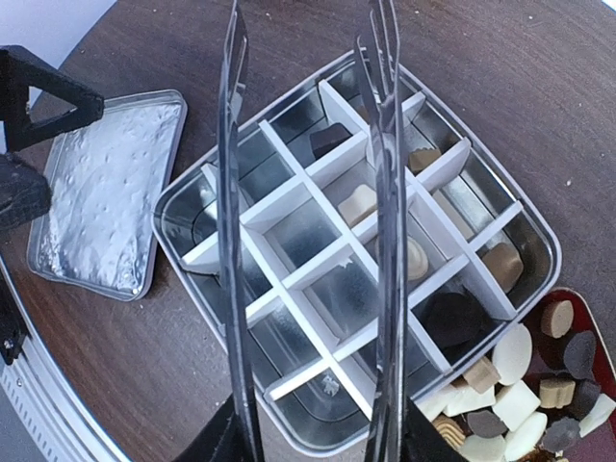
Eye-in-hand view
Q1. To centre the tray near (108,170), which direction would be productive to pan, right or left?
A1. Left.

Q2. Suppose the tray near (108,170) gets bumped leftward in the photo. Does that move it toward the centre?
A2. No.

